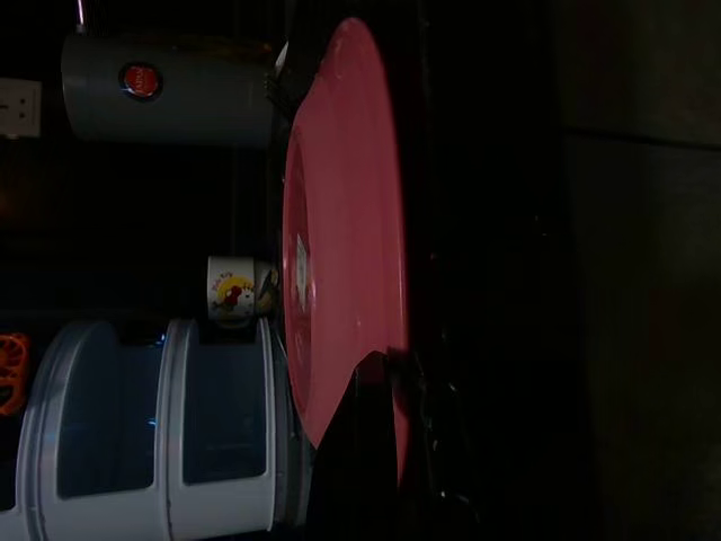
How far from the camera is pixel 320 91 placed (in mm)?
156

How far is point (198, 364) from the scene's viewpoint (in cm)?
44.2

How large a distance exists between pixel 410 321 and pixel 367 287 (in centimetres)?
1.9

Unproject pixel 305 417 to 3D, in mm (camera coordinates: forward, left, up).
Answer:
(220, 28, -72)

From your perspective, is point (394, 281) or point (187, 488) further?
point (187, 488)

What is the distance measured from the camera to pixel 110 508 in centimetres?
37.6

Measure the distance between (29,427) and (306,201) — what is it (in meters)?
0.339

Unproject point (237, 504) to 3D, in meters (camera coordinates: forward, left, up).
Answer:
(0.404, 0.113, -0.210)

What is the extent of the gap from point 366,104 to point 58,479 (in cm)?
41.1

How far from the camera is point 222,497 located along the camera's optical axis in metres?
0.400

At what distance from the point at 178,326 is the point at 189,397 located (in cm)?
7.6

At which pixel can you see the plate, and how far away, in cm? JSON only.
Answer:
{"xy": [337, 227], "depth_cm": 14.5}

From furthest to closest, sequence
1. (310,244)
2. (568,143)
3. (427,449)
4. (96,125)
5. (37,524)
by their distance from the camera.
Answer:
1. (96,125)
2. (37,524)
3. (310,244)
4. (568,143)
5. (427,449)

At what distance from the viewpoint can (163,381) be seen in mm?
410

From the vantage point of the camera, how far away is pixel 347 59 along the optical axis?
0.414ft

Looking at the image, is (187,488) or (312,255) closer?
(312,255)

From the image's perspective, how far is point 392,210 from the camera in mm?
116

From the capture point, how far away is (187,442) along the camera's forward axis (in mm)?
400
